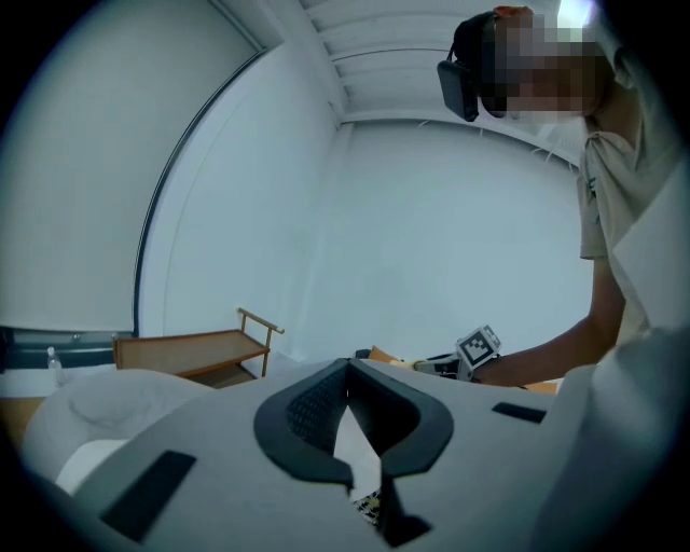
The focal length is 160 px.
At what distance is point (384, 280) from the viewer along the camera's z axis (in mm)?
1182

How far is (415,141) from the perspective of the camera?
3.922 feet

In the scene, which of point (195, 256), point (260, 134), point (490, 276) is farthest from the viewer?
point (490, 276)

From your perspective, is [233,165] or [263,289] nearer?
[233,165]

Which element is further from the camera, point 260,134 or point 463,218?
point 463,218

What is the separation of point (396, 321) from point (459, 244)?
74.0cm

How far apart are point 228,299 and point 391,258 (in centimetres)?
112.7

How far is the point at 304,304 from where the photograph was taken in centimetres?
135.0

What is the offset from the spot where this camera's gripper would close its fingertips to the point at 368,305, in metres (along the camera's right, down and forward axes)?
(0.163, 0.176, 1.088)

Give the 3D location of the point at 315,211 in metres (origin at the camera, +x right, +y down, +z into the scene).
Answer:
(-0.274, -0.578, 1.403)

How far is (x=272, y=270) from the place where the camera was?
1107mm

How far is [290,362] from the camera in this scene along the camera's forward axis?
1.244 m

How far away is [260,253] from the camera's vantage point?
0.987 m

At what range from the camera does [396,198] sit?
3.994 ft

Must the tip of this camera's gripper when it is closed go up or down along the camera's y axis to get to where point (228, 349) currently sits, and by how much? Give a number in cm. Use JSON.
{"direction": "down", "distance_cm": 29.2}

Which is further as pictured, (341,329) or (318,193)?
(318,193)

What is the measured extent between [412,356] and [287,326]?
1.023 metres

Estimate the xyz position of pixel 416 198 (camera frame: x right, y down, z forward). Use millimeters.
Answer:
(568, -612, 1163)

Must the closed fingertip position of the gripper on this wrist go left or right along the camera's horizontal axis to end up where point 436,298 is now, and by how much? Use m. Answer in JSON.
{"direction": "right", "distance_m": 0.633}

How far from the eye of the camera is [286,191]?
1060mm

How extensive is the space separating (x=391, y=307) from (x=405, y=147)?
1.453 metres

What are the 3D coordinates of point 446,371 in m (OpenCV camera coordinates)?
(0.225, 0.214, 0.294)

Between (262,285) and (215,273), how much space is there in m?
0.350

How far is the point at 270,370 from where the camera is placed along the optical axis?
3.996 ft

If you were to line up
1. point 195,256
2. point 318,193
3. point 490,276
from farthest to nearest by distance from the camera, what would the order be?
1. point 318,193
2. point 490,276
3. point 195,256

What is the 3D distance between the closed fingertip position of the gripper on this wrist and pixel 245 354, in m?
0.760

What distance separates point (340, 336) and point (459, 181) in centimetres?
160.0
